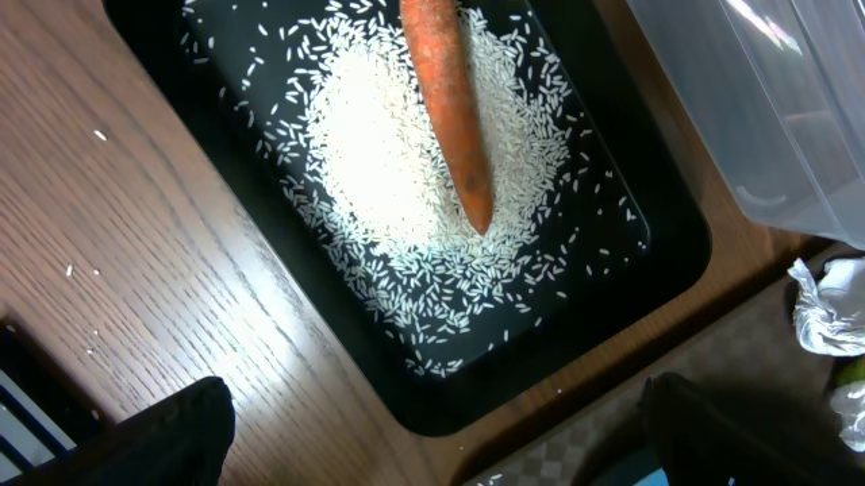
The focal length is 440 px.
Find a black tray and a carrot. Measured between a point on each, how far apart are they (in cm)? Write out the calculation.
Black tray: at (437, 404), depth ≈ 25.2 cm
Carrot: at (430, 22), depth ≈ 20.4 cm
Offset in the image plane ≈ 19.6 cm
Depth offset = 25.2 - 20.4 = 4.8 cm
Distance = √(offset in the image plane² + depth offset²) = √(19.6² + 4.8²) = 20.2 cm
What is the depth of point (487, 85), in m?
0.237
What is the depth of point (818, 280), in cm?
26.7
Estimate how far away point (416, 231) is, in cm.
24.7
